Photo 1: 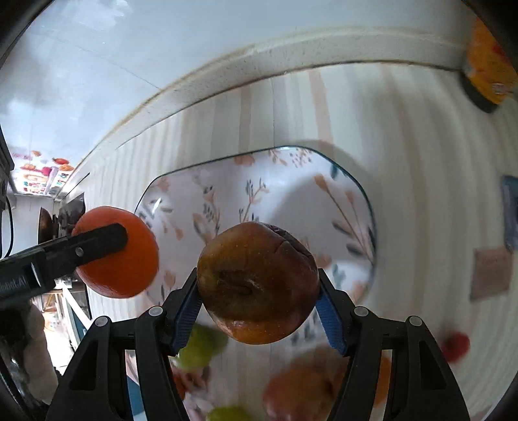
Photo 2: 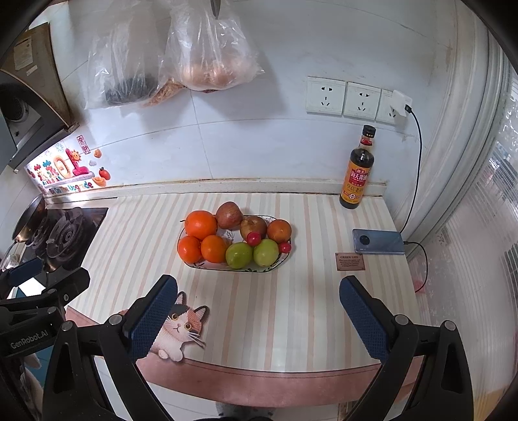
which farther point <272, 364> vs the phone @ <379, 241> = The phone @ <379, 241>
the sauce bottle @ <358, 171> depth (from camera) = 17.5 in
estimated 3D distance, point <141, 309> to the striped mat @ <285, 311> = 14.1 in
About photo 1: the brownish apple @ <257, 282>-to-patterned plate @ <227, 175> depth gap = 4.2 in
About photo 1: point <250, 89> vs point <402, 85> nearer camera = Point <402, 85>
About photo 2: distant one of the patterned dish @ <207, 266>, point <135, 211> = Point <135, 211>
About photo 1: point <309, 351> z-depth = 6.1 in
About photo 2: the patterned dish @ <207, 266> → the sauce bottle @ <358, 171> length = 16.8 in
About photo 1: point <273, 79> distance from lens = 7.5 in
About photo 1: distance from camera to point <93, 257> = 3.5 in
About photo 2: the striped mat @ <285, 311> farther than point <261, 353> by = 2.1 in
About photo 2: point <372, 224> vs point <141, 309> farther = Point <372, 224>
